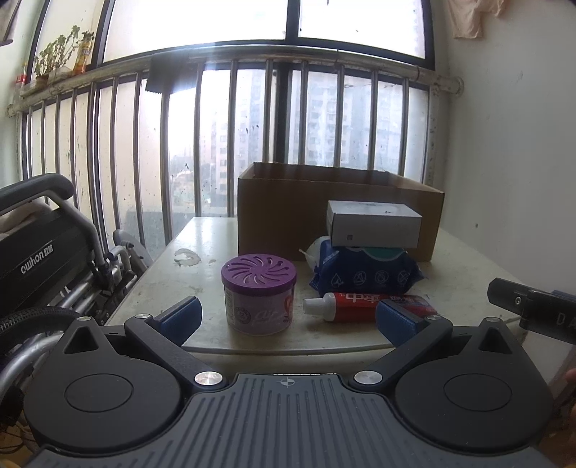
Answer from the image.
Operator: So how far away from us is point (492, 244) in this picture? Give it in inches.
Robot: 25.6 in.
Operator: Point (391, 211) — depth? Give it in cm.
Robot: 26.5 cm.
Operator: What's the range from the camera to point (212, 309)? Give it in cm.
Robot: 24.8 cm.
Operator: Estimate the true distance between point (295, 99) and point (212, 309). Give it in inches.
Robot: 32.9 in.
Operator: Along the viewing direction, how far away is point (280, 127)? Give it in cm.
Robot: 86.7 cm.
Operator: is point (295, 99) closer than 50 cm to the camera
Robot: No.
